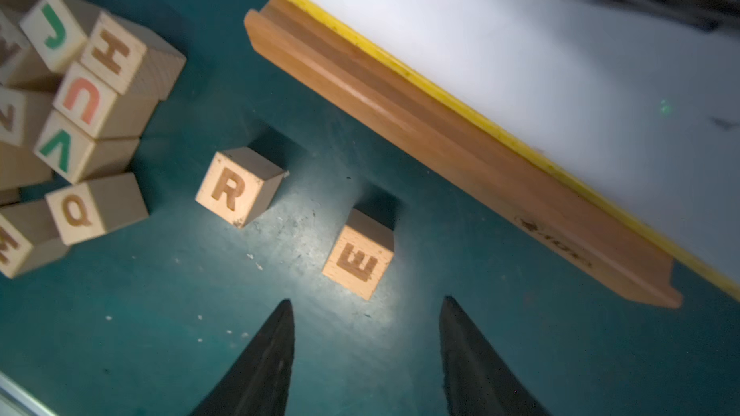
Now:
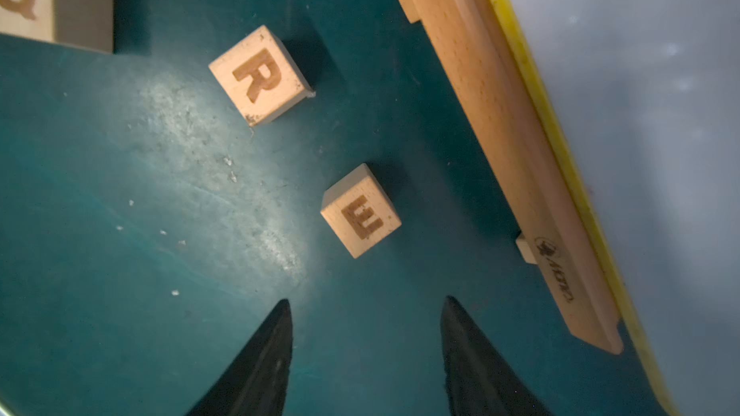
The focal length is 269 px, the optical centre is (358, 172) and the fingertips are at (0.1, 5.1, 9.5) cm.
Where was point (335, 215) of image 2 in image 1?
[333, 270]
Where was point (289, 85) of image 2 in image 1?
[252, 185]
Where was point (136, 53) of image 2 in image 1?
[162, 208]
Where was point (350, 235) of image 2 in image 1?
[354, 281]
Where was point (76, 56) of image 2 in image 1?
[130, 228]
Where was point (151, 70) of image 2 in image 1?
[177, 213]
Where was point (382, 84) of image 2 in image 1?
[336, 135]
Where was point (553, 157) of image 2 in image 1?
[487, 136]
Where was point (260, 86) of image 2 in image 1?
[233, 196]
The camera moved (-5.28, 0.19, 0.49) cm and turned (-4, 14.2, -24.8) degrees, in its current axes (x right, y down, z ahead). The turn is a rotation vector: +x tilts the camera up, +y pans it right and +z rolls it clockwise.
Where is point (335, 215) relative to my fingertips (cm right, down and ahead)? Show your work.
Match in image 1: (333, 270)
Lens distortion: small
Without the rotation = (333, 270) rotated by (4, -14.2, 24.8) degrees = (228, 221)
Disparity in x = 228 − 335 = -107 px
Pixels from centre = 228 − 358 = -130 px
Depth = (focal length × move right − pixels from centre × move ahead) ÷ disparity = (269 × (-5.28) − (-130) × 0.49) ÷ (-107) = (-1420.32 − (-63.7)) ÷ (-107) = -1356.62 ÷ (-107) = 12.7 cm
Right of the camera = (x − centre x) × depth ÷ focal length = (335 − 358) × 12.7 ÷ 269 = -1.1 cm
Down from the camera = (y − centre y) × depth ÷ focal length = (215 − 172) × 12.7 ÷ 269 = 2.0 cm
From the fingertips = (right, down, depth) − fingertips = (-1.1, 2.0, 12.7) − (0.1, 5.1, 9.5) = (-1.2, -3.1, 3.2) cm
Between the fingers? no
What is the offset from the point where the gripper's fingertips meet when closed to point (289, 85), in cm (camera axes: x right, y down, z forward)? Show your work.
Match in image 1: (252, 185)
Lens distortion: small
Without the rotation = (252, 185) rotated by (4, -14.2, 24.8) degrees = (176, 99)
Disparity in x = 176 − 289 = -113 px
Pixels from centre = 176 − 358 = -182 px
Depth = (focal length × move right − pixels from centre × move ahead) ÷ disparity = (269 × (-5.28) − (-182) × 0.49) ÷ (-113) = (-1420.32 − (-89.18)) ÷ (-113) = -1331.14 ÷ (-113) = 11.8 cm
Right of the camera ≈ -3.0 cm
Down from the camera ≈ -3.5 cm
From the fingertips = (right, down, depth) − fingertips = (-3.0, -3.5, 11.8) − (0.1, 5.1, 9.5) = (-3.1, -8.6, 2.3) cm
Between the fingers? no
